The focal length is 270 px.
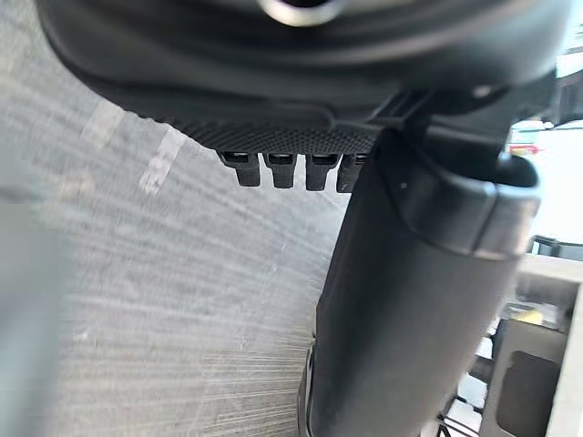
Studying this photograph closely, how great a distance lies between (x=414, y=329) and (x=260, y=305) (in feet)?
2.77

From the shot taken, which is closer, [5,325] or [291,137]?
[291,137]

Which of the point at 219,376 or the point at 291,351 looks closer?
the point at 219,376

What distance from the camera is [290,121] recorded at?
54mm

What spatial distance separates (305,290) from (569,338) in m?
0.73

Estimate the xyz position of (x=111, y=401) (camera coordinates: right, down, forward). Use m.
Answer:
(-0.415, 0.365, 0.578)

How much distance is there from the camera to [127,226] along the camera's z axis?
55.8 centimetres

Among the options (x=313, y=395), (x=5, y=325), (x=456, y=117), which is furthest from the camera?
(x=5, y=325)

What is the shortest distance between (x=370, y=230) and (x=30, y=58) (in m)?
0.64

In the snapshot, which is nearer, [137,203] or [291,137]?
[291,137]

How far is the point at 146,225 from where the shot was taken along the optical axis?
58.3 cm

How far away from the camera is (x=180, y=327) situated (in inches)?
26.38

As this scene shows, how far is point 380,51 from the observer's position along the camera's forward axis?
4.0cm

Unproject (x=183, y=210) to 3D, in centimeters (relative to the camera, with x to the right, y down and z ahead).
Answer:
(-28.4, -4.9, 63.6)

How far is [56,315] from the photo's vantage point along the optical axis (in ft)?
1.62

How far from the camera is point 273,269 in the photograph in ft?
2.85

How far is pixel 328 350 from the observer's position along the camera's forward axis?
65 mm

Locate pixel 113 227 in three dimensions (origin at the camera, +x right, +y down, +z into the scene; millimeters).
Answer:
(-382, -8, 542)

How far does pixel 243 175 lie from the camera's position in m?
0.14

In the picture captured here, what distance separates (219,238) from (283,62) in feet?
2.32

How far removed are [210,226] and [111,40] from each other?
2.248ft

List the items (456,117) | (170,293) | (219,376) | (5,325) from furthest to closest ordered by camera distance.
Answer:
(219,376)
(170,293)
(5,325)
(456,117)

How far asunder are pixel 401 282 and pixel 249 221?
2.446ft
